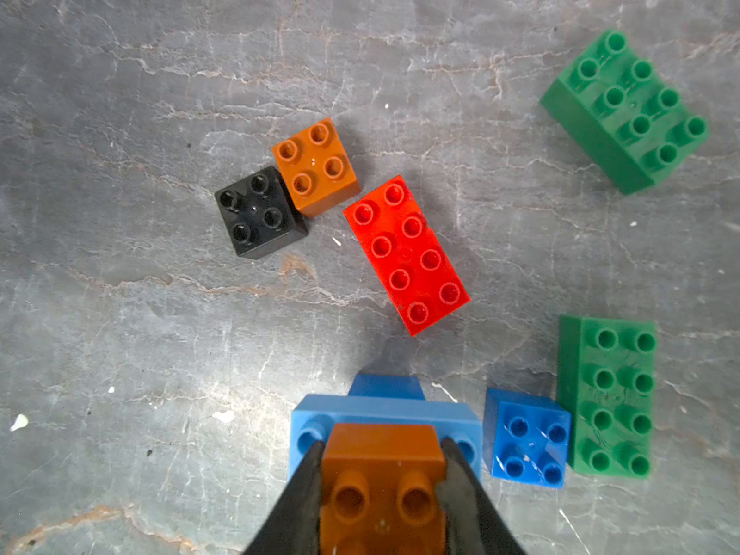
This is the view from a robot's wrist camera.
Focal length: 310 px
The depth of the orange brick at x=382, y=480 is 79 millimeters.
Depth comparison of the surface at x=688, y=337 and the light-blue brick at x=379, y=411: the farther is the surface at x=688, y=337.
The surface at x=397, y=243 is at a depth of 143 millimeters.
Looking through the camera, the surface at x=714, y=48 is about 149 millimeters away.
The distance from the camera to the surface at x=427, y=41 is 163 millimeters.
